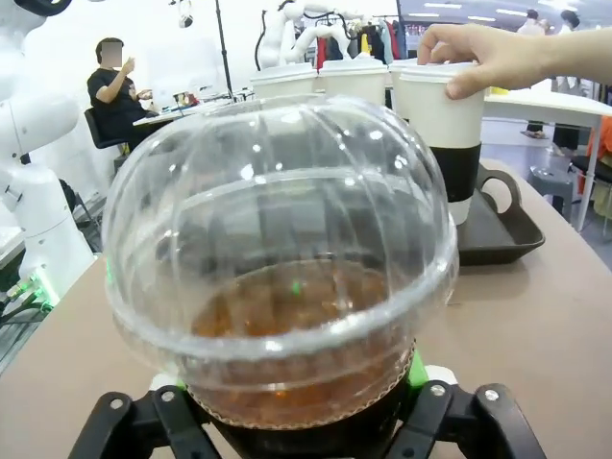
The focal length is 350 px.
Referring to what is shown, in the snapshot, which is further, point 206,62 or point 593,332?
point 206,62

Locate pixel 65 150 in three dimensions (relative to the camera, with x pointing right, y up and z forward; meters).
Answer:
(-2.172, 0.732, 2.568)

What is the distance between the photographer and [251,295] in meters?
0.071

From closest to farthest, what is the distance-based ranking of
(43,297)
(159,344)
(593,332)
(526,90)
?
(159,344) → (593,332) → (43,297) → (526,90)

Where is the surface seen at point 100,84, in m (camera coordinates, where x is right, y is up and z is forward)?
(-1.538, 1.093, 2.133)

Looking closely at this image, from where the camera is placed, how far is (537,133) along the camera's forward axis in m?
3.781

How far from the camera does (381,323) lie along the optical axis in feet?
0.228

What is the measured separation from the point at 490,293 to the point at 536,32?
15.876 ft

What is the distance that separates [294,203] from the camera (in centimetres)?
7.4

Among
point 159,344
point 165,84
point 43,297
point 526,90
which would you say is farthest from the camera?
point 165,84

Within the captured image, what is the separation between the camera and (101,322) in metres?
0.284

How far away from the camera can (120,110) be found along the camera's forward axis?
2.231 meters

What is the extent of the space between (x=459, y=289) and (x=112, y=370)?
0.970 ft

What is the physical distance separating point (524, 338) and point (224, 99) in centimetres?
237.2

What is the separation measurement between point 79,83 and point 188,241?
3.274 m

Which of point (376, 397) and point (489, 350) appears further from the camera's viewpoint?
point (489, 350)

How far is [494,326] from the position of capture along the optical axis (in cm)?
23.1

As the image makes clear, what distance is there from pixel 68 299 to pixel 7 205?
0.955 feet

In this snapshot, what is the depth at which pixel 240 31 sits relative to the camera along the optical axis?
2.155 meters

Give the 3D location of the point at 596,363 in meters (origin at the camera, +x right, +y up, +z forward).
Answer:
(0.211, -0.096, 0.174)

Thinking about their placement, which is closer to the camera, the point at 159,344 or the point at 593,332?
the point at 159,344

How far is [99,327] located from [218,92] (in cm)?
224.4

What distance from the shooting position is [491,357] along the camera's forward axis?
0.206 meters
